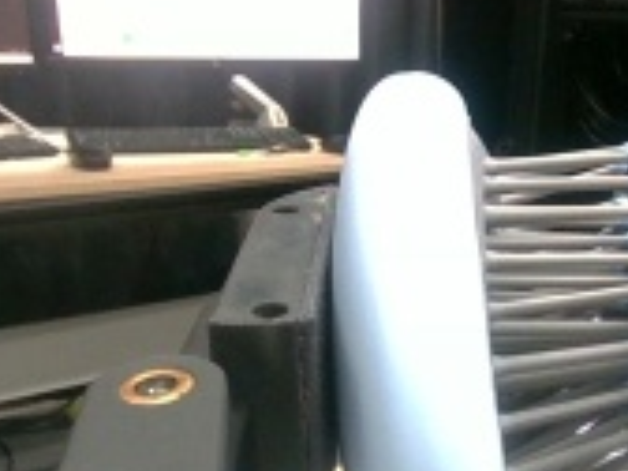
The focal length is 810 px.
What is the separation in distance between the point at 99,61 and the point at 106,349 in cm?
59.4

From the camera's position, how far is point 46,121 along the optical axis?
1832 mm

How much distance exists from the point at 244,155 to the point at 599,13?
0.678 meters

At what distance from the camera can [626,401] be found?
0.088m

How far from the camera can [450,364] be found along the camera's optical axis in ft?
0.262

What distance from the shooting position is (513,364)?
91 mm

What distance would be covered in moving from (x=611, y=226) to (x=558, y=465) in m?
0.034

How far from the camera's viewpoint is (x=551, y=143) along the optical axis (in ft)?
5.071

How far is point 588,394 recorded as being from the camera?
0.296 feet

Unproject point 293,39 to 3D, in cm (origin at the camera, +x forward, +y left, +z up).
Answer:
(177.0, 3.5, 40.6)

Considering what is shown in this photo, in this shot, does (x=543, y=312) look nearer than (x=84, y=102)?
Yes

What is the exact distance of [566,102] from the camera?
153.9 cm

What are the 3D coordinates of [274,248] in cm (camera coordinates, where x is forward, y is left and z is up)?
(10.0, 0.4, -0.2)

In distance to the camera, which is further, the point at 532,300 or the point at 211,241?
the point at 211,241

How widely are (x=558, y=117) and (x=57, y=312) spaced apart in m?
1.106

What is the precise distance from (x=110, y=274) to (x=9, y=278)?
7.89 inches

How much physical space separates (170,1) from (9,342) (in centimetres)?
73.9

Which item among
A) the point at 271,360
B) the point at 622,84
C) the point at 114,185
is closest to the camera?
the point at 271,360

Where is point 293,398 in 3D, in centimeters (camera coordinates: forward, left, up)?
(8.4, 0.2, -1.7)

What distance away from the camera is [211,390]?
79 mm

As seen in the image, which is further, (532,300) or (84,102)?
(84,102)

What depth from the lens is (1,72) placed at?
161.8 centimetres

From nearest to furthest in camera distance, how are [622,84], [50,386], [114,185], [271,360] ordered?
1. [271,360]
2. [114,185]
3. [622,84]
4. [50,386]
